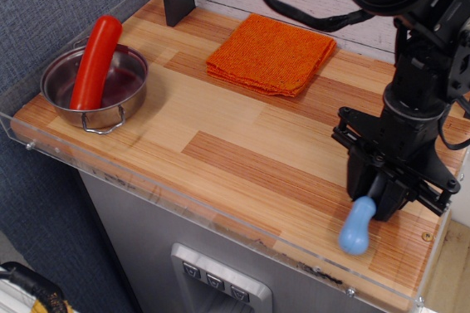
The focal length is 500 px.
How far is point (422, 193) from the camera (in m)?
0.359
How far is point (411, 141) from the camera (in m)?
0.339
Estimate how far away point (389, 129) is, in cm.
34.8
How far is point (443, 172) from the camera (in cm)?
35.0
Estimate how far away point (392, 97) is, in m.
0.335
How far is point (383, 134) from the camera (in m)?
0.354
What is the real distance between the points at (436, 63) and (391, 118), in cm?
5.1
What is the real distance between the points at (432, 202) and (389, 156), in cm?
4.3
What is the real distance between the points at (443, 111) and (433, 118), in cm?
3.1
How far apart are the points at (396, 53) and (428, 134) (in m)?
0.068
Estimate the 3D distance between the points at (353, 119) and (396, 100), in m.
0.056
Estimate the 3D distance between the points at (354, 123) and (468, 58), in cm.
10.6
